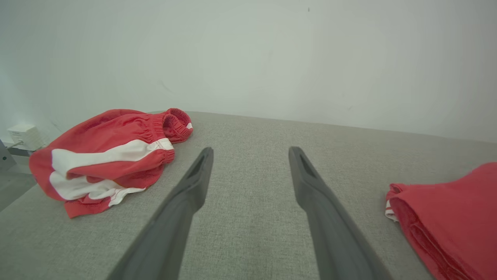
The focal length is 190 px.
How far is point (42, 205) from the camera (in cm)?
21.3
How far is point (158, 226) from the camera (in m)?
0.064
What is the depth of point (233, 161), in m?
0.282
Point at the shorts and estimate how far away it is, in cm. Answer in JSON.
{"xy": [112, 152], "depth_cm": 21.1}
